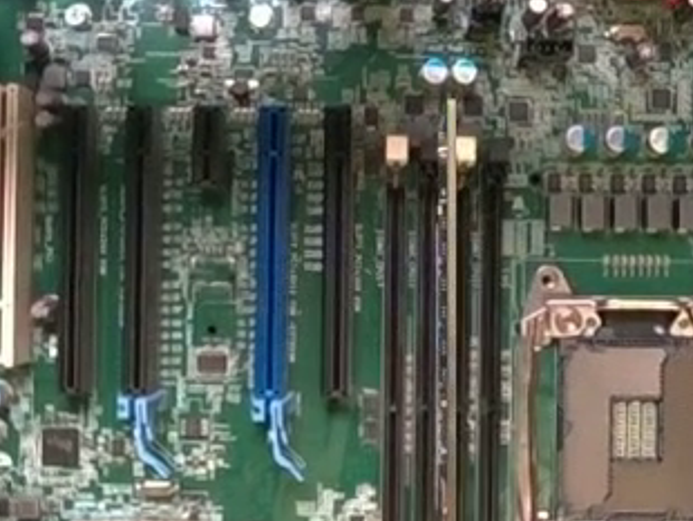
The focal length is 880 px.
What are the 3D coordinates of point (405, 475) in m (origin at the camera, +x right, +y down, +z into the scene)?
(0.019, 0.068, 0.280)

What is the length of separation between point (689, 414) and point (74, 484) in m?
0.20

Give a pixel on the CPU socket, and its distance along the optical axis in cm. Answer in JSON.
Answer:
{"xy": [631, 423], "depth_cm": 27.9}

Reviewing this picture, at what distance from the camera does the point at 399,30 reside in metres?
0.28

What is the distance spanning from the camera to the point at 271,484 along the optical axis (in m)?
0.28

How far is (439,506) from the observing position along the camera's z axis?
27.8cm

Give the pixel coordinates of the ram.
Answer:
(452, 309)

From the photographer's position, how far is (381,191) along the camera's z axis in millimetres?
283

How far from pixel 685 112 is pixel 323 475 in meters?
0.17

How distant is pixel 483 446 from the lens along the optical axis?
27.9 cm

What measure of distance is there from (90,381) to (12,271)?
4.1cm

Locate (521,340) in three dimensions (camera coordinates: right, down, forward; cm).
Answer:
(5.6, 2.6, 28.0)

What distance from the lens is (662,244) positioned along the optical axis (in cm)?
28.0

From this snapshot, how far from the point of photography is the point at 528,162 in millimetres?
282

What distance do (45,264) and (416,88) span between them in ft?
0.43

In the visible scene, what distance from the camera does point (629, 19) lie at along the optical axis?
0.924 ft
